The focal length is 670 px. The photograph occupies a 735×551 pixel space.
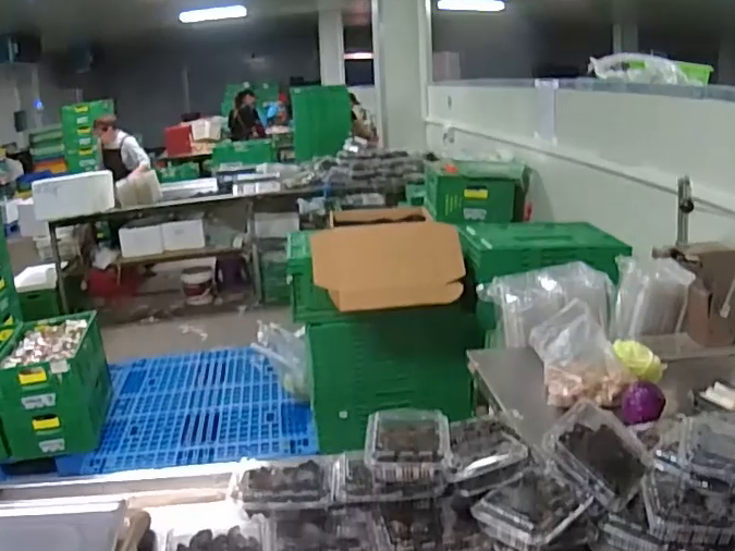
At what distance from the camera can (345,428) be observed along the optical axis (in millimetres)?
2600

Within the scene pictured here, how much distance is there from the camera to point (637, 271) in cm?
193.7

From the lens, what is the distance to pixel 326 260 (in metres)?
2.394

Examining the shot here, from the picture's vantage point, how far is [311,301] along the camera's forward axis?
2.460 meters

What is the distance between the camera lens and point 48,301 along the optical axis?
531.0cm

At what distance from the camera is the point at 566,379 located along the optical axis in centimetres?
149.2

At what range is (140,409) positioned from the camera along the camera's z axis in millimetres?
3198

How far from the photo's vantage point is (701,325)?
5.952 feet

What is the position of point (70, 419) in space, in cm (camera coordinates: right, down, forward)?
(-131.5, 59.5, 270.1)

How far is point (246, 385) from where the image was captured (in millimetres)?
3458
